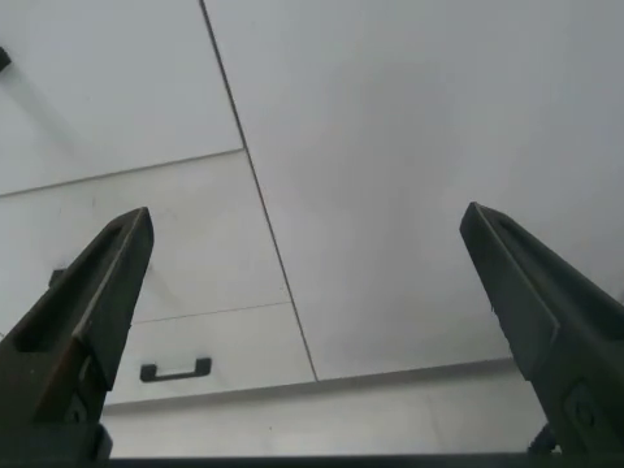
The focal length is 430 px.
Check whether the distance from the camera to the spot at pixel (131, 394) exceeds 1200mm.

no

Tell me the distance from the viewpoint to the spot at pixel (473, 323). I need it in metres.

Close to 0.553m.

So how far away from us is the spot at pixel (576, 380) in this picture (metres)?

It's 0.088m away.

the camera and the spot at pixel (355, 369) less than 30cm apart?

no

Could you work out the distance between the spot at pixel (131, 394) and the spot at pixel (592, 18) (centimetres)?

roughly 69.1cm

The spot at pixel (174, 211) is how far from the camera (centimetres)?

The camera is 36.2cm from the spot at pixel (174, 211).

